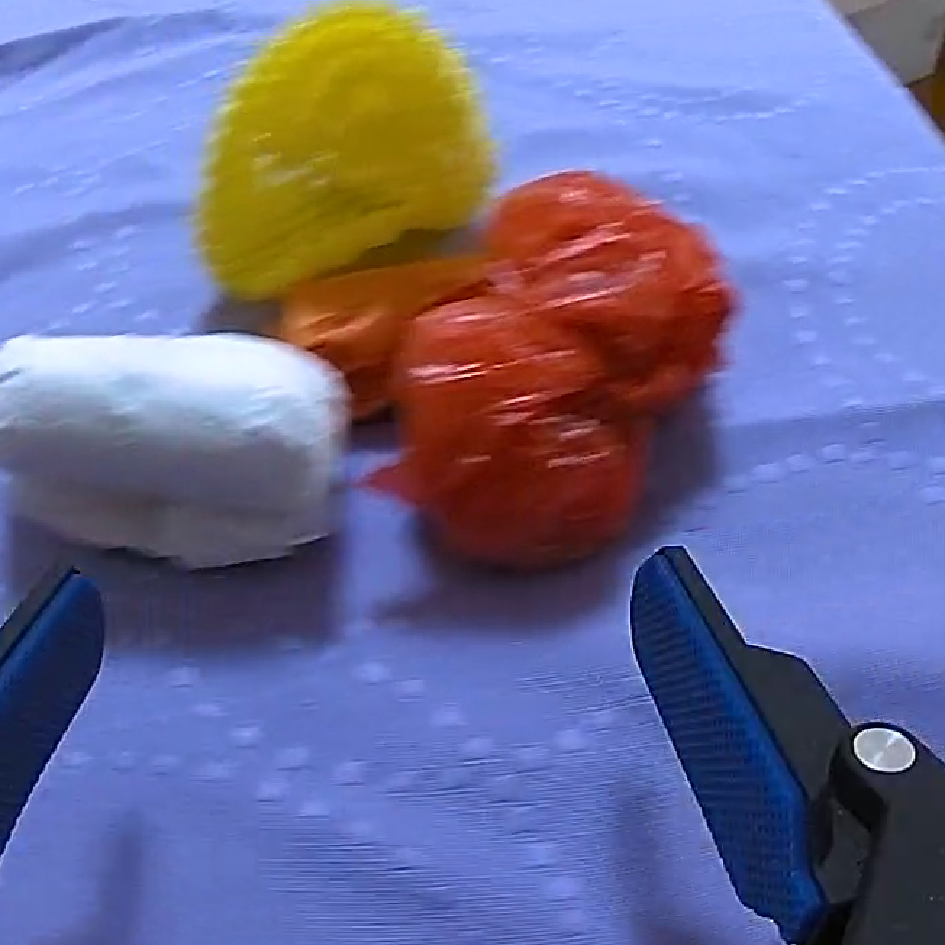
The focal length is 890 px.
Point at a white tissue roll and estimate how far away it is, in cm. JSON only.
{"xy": [210, 422], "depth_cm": 13.7}
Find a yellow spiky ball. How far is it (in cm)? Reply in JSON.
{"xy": [348, 141], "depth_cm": 16.8}
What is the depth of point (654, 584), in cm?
10.7
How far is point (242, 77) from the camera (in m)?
0.173
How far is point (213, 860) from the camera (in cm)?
11.9
